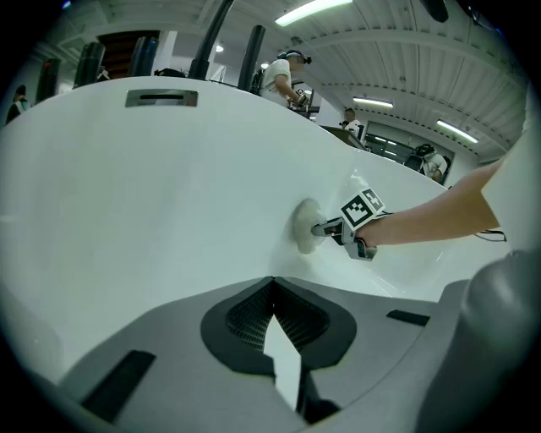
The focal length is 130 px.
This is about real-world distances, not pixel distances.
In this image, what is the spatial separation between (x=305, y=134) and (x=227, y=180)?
247 mm

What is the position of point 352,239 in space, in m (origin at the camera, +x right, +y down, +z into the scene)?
(0.196, 0.059, 0.277)

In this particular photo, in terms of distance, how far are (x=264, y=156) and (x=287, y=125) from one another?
0.332 ft

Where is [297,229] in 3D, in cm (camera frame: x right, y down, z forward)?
(8.7, 4.7, 40.7)

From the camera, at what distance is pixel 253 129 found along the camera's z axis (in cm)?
22.0

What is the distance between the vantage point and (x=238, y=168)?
0.770 ft

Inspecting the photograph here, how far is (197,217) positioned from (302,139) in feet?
1.03

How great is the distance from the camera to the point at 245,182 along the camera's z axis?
25.5cm

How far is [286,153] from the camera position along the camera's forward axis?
0.957 ft

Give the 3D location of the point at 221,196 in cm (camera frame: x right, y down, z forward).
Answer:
(-9.5, -3.6, 23.4)

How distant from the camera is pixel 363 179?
531mm

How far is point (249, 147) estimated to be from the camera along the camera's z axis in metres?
0.23

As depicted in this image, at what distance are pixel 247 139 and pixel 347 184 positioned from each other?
53.2cm

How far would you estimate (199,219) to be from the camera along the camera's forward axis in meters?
0.22

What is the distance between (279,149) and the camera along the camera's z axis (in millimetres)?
276

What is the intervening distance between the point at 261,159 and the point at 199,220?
176 mm

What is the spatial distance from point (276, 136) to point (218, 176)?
15.7 cm

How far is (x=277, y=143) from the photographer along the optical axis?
266mm
